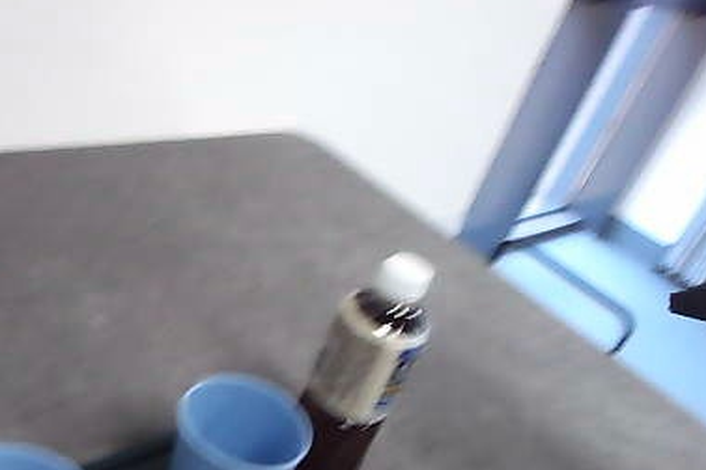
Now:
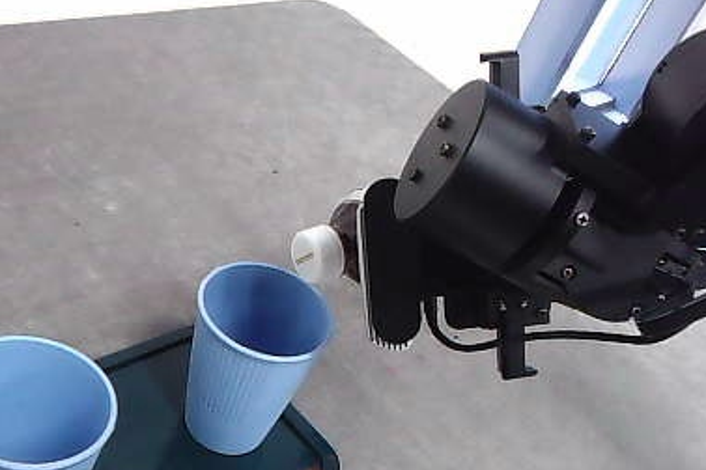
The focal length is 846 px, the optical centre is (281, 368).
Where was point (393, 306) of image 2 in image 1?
moved
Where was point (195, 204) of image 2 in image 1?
[178, 318]
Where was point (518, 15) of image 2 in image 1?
[483, 147]
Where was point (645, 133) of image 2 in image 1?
moved
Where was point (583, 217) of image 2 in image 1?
moved
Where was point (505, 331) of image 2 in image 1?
moved
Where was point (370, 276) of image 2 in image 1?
moved
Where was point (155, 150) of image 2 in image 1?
[141, 267]
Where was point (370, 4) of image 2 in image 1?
[345, 136]
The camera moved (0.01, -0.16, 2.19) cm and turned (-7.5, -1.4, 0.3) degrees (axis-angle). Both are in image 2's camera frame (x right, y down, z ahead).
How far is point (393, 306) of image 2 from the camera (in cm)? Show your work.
In image 1: it moved, so can't triangulate
Estimated depth ≈ 39.4 cm
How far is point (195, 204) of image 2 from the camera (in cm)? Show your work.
In image 1: (178, 318)
Lens distortion: small
Without the rotation = (178, 318) rotated by (7.5, 1.4, -0.3) degrees = (197, 206)
Parallax in x = 197 − 195 = 2 px, too small to triangulate
Estimated depth ≈ 74.9 cm
